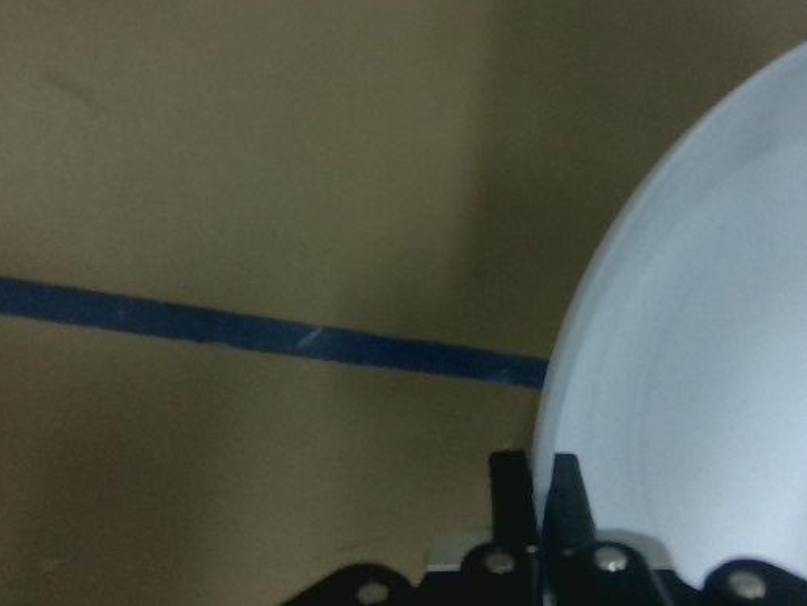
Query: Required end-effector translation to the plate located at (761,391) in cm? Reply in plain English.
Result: To get to the plate: 6.6 cm to the right, 0.9 cm up and 4.4 cm forward.
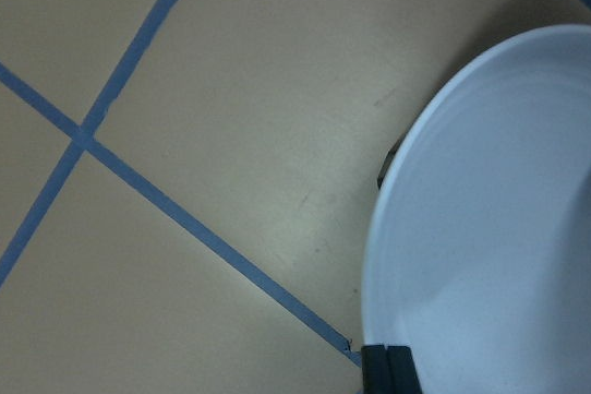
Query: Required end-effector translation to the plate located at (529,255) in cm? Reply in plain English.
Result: To get to the plate: 7.2 cm to the right, 2.1 cm up and 7.8 cm forward.
